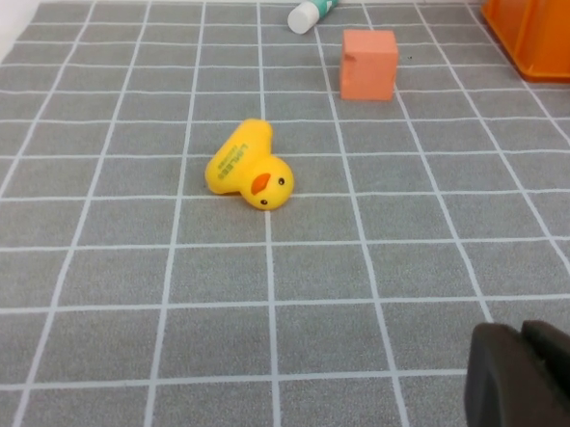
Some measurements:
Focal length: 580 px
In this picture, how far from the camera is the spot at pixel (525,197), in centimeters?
33.3cm.
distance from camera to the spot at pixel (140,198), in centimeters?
32.8cm.
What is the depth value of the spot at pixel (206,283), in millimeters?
278mm.
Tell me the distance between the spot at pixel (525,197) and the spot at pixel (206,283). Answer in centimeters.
18.8cm.
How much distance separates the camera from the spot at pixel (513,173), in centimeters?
35.2cm.
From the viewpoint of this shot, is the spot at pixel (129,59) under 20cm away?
No.
